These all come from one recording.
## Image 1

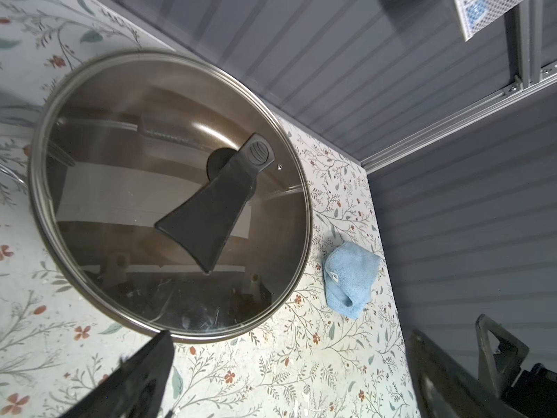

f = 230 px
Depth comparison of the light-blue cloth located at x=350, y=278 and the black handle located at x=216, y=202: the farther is the light-blue cloth.
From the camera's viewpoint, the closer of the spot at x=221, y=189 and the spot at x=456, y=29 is the spot at x=221, y=189.
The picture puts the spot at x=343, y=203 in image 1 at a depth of 64.0 cm.
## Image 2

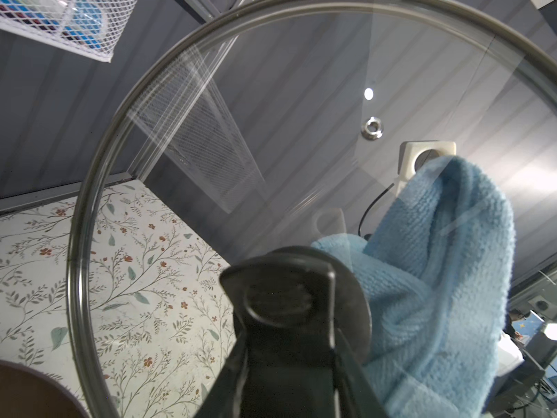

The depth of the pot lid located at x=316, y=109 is 59.7 cm.
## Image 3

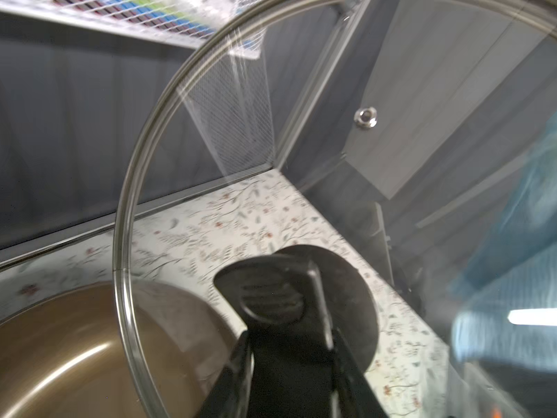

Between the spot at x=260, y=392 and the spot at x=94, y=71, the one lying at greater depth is the spot at x=94, y=71.
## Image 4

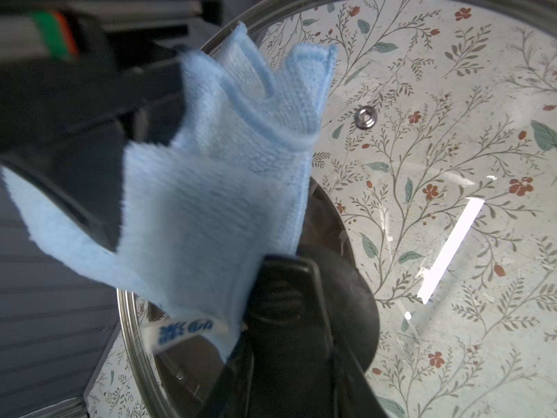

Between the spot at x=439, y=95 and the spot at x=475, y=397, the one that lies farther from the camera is the spot at x=439, y=95.
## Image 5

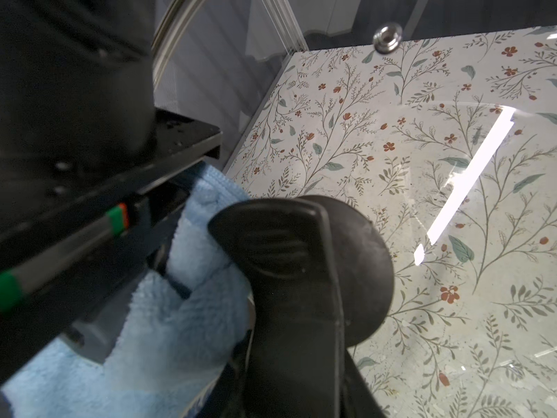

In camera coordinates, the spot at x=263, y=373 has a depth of 6.8 cm.
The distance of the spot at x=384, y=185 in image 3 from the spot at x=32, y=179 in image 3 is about 69.0 cm.
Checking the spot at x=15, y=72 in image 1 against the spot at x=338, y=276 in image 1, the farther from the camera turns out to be the spot at x=338, y=276 in image 1.
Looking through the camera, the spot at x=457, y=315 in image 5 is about 24.0 cm away.
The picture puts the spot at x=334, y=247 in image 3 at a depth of 67.2 cm.
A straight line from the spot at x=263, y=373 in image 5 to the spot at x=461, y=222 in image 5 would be 30.3 cm long.
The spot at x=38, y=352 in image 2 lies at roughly 33.4 cm from the camera.
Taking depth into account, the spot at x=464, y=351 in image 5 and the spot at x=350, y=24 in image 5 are 57.6 cm apart.
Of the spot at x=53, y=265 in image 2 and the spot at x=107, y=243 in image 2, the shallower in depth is the spot at x=53, y=265 in image 2.
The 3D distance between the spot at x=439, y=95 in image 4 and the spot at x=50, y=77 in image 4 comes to 33.9 cm.
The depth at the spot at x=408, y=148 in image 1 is 75.0 cm.
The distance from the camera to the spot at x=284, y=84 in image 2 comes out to 58.7 cm.
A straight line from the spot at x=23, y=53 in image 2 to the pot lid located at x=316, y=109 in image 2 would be 51.1 cm long.
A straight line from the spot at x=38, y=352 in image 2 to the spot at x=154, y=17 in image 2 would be 51.2 cm long.
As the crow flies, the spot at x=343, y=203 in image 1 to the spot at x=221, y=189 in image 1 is 51.0 cm.
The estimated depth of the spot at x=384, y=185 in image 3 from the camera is 62.8 cm.
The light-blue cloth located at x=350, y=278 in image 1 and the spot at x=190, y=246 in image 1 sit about 36.6 cm from each other.
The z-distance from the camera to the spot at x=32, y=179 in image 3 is 33.1 cm.
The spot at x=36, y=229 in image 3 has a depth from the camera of 38.8 cm.
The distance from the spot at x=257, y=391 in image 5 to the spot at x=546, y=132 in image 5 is 39.5 cm.
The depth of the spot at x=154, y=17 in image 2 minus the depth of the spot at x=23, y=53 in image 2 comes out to 10.4 cm.
